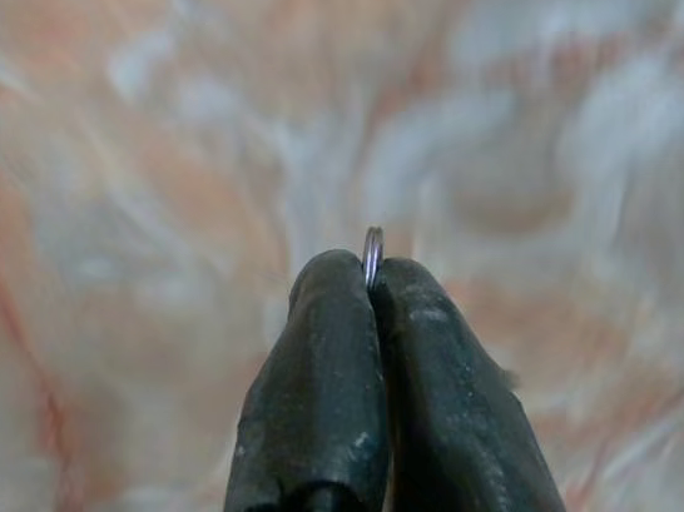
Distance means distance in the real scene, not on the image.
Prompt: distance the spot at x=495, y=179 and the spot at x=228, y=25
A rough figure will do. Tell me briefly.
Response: 5 in

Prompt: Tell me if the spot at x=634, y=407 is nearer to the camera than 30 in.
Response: Yep.

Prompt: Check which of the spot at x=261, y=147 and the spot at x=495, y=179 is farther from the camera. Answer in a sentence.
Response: The spot at x=495, y=179 lies farther out.

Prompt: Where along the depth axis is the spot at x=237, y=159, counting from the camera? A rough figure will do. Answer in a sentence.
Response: I'd say 7 in.

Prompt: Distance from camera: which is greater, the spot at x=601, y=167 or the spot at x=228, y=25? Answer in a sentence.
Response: The spot at x=601, y=167 is more distant.

